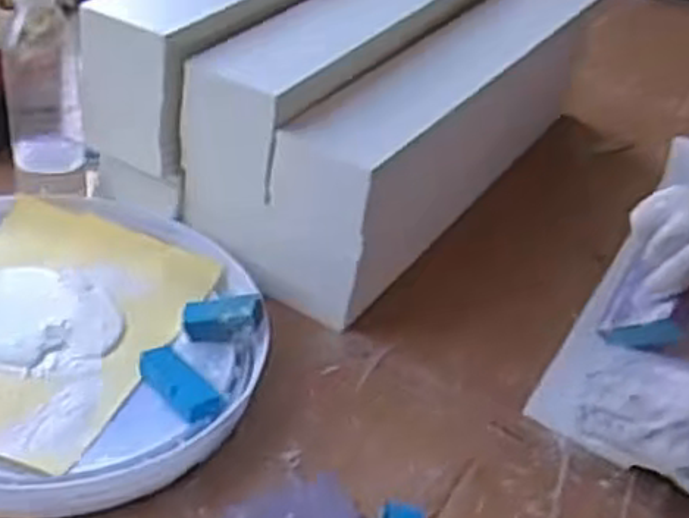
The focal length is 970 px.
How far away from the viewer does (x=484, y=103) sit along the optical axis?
1000 millimetres

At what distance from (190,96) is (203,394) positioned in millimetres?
236

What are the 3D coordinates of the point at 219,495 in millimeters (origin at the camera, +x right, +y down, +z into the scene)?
(-79, 149, 608)

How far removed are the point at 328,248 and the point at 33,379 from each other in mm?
237

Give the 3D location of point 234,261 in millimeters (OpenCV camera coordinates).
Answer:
(-86, 2, 756)

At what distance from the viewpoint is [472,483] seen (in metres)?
0.66

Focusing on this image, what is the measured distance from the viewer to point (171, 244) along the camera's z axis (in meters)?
0.77

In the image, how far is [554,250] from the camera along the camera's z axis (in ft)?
3.02

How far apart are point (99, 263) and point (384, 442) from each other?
0.854 feet

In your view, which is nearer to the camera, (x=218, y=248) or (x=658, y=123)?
(x=218, y=248)

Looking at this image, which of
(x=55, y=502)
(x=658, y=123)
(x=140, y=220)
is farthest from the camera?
(x=658, y=123)

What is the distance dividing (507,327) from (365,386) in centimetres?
15.5

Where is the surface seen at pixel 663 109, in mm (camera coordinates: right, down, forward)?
(397, -187, 1251)

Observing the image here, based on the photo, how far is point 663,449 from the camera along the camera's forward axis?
67.1 cm

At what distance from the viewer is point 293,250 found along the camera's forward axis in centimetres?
75.1

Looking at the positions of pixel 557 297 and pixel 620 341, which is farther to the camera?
pixel 557 297

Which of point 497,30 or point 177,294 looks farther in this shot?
point 497,30

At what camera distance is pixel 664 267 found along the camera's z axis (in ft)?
2.49

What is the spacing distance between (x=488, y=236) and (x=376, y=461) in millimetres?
315

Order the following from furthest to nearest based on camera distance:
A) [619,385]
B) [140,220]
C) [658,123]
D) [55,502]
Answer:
[658,123] > [140,220] > [619,385] > [55,502]

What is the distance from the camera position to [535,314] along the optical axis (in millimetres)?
838

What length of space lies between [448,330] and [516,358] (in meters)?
0.06

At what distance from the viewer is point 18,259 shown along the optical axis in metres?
0.73
